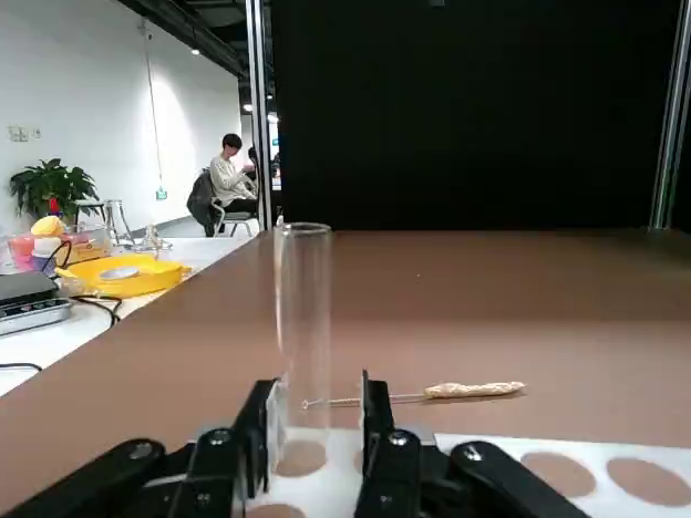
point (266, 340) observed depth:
49.9 cm.
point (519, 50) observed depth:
115.4 cm.
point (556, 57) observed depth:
114.9 cm.
